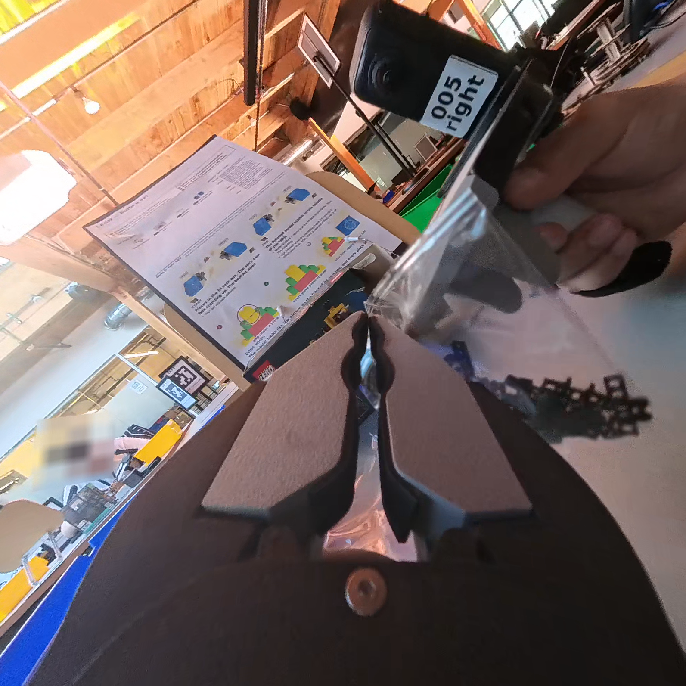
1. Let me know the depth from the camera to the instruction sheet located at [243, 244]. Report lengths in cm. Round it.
52
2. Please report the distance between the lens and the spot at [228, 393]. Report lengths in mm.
1934
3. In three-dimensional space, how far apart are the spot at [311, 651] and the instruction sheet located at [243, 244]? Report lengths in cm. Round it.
53
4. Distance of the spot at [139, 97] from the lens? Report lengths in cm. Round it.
403
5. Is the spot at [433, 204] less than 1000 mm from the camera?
Yes.
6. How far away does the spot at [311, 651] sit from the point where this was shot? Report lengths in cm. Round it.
4
